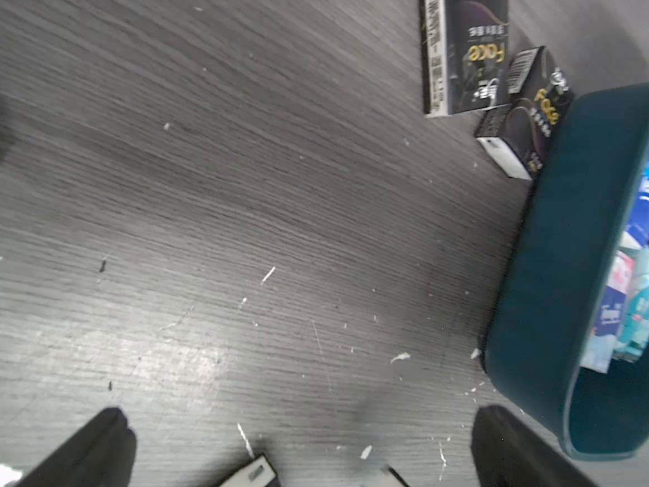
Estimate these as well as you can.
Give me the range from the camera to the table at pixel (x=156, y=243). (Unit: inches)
about 6.1 in
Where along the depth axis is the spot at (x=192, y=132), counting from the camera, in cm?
about 15.2 cm
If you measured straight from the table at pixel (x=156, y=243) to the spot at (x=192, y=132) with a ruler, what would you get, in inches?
about 1.8 in
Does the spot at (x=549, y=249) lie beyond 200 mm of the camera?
yes
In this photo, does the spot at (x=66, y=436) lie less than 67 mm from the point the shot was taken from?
no
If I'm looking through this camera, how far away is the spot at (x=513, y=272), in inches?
about 11.0 in
